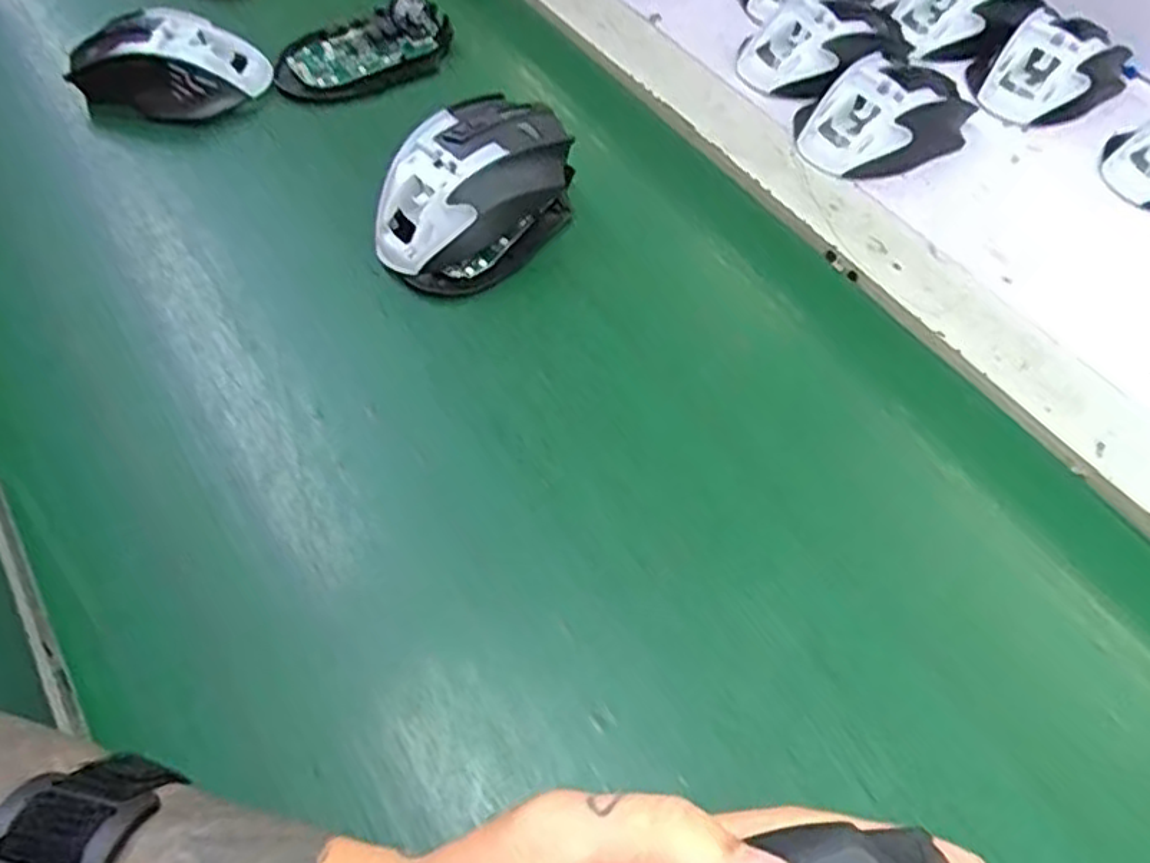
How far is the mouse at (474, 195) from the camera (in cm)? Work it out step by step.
Endpoints: (471, 98), (471, 295)
True span ≈ 10.2 cm
Apparent span = 295 − 98 = 197 px
Focal length ≈ 840 px
Depth = focal length × true span ÷ apparent span = 840 × 10.2 ÷ 197 = 43.5 cm
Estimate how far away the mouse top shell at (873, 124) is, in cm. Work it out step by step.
Endpoints: (797, 113), (972, 113)
True span ≈ 10.5 cm
Apparent span = 972 − 797 = 175 px
Depth = focal length × true span ÷ apparent span = 840 × 10.5 ÷ 175 = 50.4 cm
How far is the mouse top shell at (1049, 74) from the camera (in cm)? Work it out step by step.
Endpoints: (1000, 120), (1100, 26)
True span ≈ 8.7 cm
Apparent span = √((1100 − 1000)² + (120 − 26)²) = 137 px
Depth = focal length × true span ÷ apparent span = 840 × 8.7 ÷ 137 = 53.3 cm
